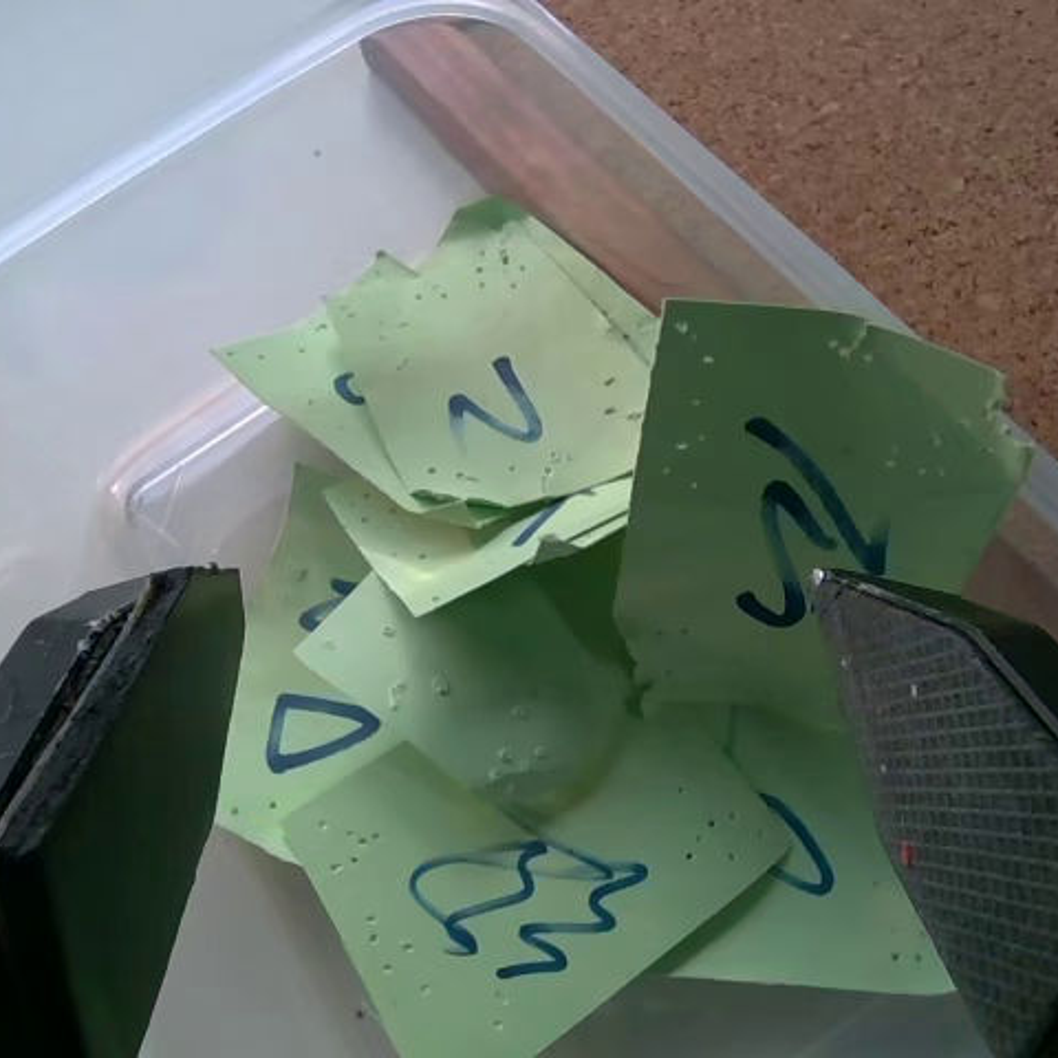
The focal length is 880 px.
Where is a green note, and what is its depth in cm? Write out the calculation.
Location: (816, 439)
Edges: (636, 487), (986, 543)
Size in the image = √((986 - 636)² + (543 - 487)²) = 354 px
Physical size ≈ 4.4 cm
Distance from the camera = focal length × physical size / size in the image = 880 × 4.4 / 354 = 10.9 cm
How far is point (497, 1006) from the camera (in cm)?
12.9
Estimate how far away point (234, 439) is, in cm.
18.3
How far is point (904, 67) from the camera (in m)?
0.20
